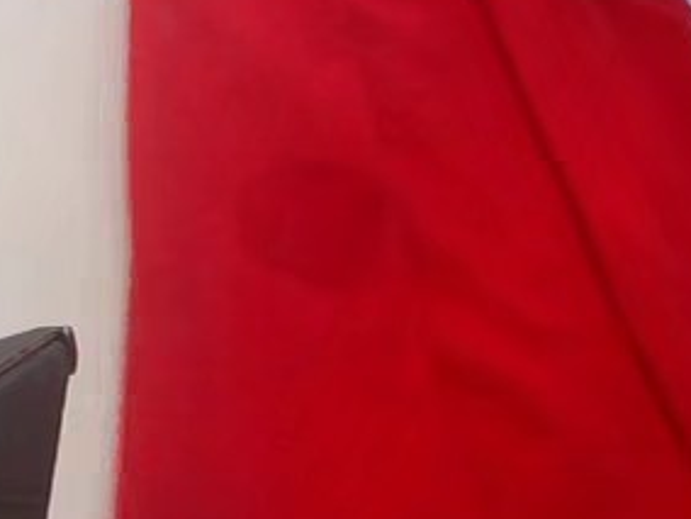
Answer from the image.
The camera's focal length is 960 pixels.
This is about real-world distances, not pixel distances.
[INFO] Euclidean distance the point at 6,413 to the point at 577,235: 19.0 cm
[INFO] the point at 436,174 distance from viewpoint: 25.4 cm
[INFO] more distant of the point at 577,235 / the point at 23,464: the point at 577,235
